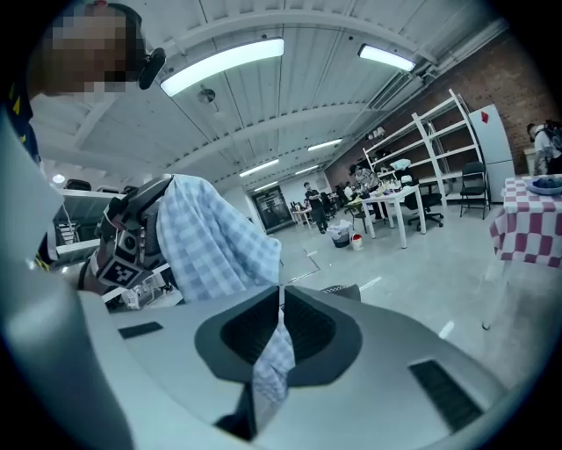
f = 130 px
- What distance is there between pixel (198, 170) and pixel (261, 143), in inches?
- It's about 71.7 in.
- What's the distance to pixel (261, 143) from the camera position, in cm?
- I'd say 321.2 cm.
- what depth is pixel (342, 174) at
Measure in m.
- 5.143 m.
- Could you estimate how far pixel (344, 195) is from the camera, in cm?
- Close to 514.1 cm.
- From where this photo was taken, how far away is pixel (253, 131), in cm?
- It's 239.0 cm away.
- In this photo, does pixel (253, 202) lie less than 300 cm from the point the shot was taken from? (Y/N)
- N
